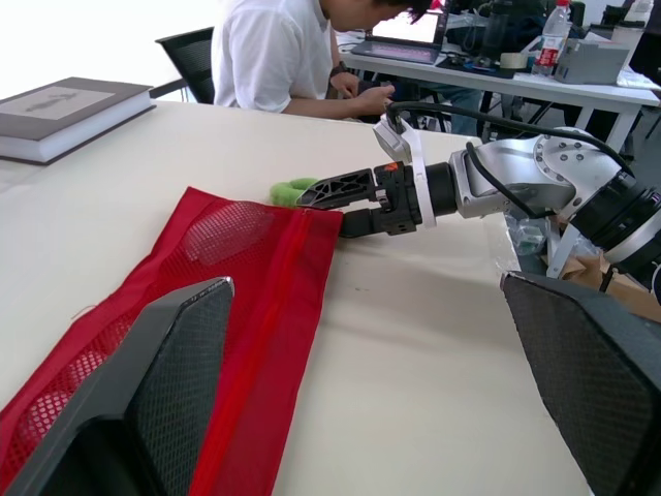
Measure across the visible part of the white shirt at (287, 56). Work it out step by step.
Real span ~ 26.8 cm
Edge pixels: (212, 56), (331, 56)
Span in the image = 331 - 212 = 119 px
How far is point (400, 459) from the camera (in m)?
0.24
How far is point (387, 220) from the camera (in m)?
0.36
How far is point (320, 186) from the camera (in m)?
0.36
